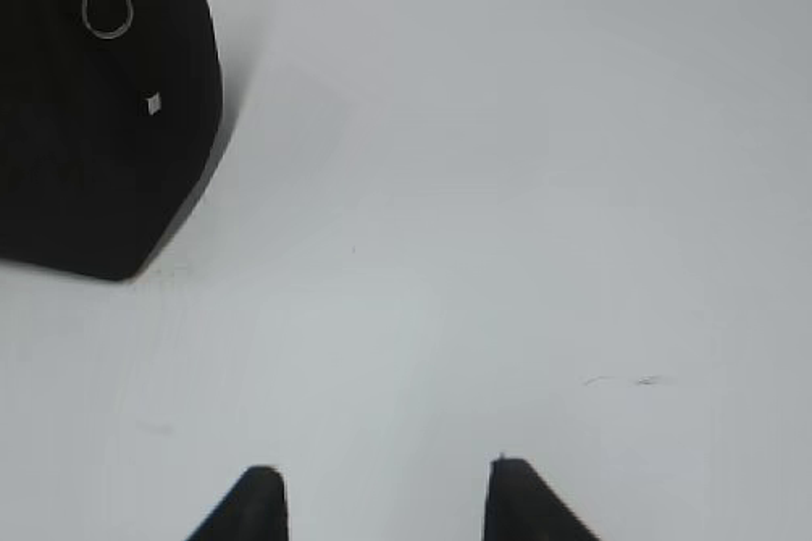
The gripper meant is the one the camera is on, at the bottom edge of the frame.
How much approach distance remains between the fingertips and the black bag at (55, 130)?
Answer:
29.8 cm
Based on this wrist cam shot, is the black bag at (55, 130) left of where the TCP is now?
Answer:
yep
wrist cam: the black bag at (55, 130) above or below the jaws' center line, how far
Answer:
1.5 cm up
